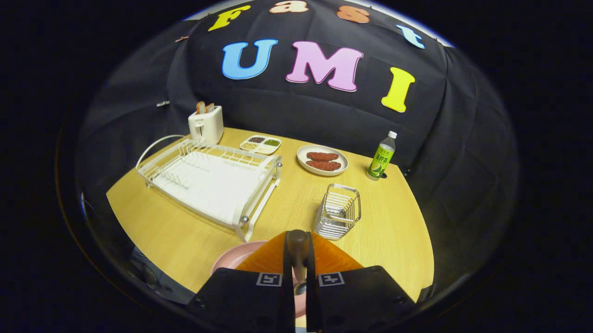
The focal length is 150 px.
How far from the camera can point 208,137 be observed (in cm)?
50.3

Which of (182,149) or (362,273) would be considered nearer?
(362,273)

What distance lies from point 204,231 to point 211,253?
0.201 ft

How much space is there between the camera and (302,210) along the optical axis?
1.155 feet

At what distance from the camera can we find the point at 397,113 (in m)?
0.614

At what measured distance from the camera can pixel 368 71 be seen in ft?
1.655

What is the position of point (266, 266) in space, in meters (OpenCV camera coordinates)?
(-0.022, 0.071, 0.080)

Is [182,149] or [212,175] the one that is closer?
[212,175]

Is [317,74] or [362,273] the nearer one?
[362,273]

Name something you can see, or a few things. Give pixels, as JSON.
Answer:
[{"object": "spoon", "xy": [297, 249]}]

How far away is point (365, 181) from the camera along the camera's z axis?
501mm

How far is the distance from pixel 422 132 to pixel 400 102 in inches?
10.65

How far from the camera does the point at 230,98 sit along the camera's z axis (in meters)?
0.651

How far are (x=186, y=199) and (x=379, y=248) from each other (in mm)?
489

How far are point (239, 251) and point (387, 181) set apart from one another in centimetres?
56.0

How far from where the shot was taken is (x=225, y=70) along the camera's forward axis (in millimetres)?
542

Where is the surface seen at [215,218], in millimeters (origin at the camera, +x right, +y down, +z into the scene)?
(-161, 100, 245)

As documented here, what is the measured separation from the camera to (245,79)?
58.3cm
